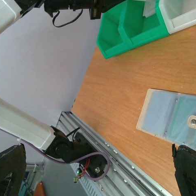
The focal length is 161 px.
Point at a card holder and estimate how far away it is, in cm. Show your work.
Position in the image: (179, 120)
Opposite edges: (172, 143), (188, 94)
Size in the image = sqrt((188 - 172)**2 + (143 - 94)**2) = 52 px
Physical size ~ 10.1 cm
Distance from the camera = focal length * physical size / size in the image = 161 * 10.1 / 52 = 31.3 cm
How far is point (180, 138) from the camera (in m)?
0.30
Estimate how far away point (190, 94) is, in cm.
31.6
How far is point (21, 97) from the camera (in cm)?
68.4
